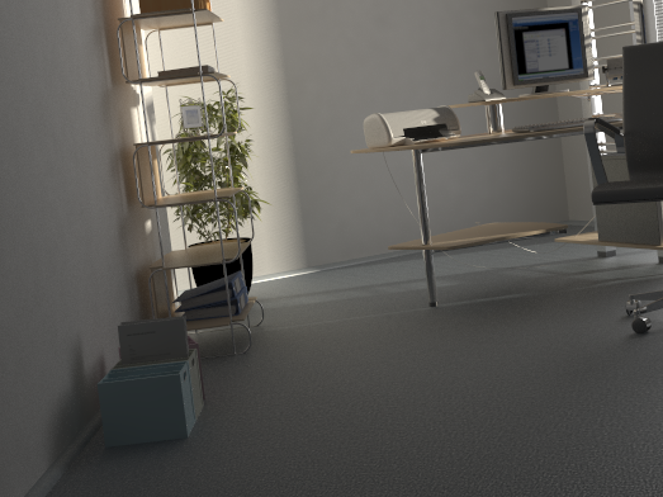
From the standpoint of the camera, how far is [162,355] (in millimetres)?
3658

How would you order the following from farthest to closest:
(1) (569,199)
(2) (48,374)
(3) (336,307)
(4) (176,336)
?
(1) (569,199) > (3) (336,307) > (4) (176,336) > (2) (48,374)

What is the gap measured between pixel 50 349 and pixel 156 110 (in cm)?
313

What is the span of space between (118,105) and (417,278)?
2041 mm

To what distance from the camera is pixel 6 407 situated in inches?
113

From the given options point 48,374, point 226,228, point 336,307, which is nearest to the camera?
point 48,374

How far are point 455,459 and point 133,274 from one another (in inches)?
80.4

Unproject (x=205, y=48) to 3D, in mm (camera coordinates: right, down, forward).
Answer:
(-709, -1130, 6334)

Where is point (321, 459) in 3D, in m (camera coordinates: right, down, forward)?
(-0.03, 0.56, 3.02)

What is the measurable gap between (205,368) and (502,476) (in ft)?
6.11

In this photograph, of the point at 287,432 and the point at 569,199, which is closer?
the point at 287,432

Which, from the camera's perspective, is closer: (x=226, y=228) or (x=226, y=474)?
(x=226, y=474)

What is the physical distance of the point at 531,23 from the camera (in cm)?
535

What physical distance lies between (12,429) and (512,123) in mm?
4969

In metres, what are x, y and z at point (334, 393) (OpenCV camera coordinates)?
(0.01, 0.47, 3.71)

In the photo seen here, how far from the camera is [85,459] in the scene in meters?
3.31

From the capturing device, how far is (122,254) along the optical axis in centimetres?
437

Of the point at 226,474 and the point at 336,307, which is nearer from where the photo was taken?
the point at 226,474

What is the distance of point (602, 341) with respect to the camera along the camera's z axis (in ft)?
13.0

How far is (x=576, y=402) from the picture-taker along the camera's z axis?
3.26m

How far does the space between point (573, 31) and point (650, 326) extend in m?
1.94

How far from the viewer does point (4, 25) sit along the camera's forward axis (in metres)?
3.15

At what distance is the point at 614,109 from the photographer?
6.91 meters
